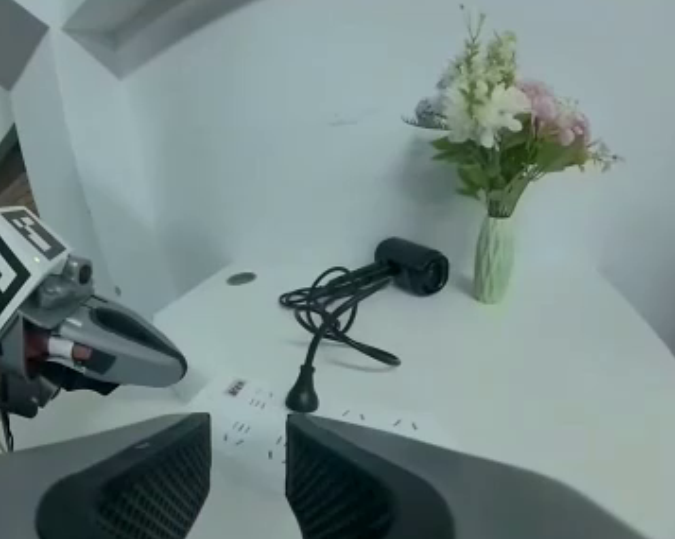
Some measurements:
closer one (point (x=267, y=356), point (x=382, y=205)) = Point (x=267, y=356)
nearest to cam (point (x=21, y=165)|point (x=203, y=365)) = Point (x=203, y=365)
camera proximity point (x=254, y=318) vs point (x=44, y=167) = Point (x=254, y=318)
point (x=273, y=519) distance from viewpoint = 6.6 in
